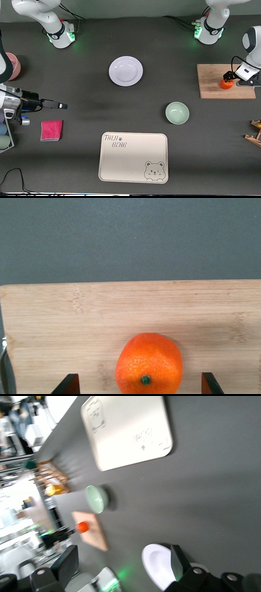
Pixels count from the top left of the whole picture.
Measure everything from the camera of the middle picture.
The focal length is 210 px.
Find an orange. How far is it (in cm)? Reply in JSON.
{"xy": [148, 367], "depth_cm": 19.0}
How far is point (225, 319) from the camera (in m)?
0.236
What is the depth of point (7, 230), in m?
0.243
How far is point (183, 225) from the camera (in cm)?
23.6
